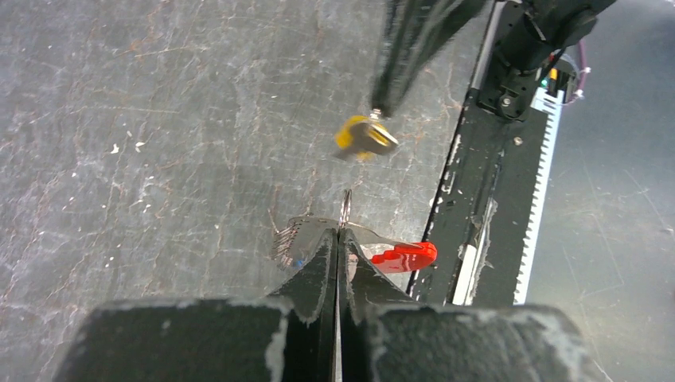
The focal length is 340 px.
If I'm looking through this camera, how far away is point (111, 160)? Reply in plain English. I'd estimate 0.365 meters.
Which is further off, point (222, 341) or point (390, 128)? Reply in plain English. Point (390, 128) is deeper.
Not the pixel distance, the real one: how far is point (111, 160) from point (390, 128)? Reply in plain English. Around 0.315 meters, point to point.
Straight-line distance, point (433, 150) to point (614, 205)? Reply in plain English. It's about 0.245 meters.
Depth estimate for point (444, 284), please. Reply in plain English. 0.375 meters from the camera.
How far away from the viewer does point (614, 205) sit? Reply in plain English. Point (614, 205) sits about 0.435 meters away.
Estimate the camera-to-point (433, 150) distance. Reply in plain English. Roughly 0.425 meters.
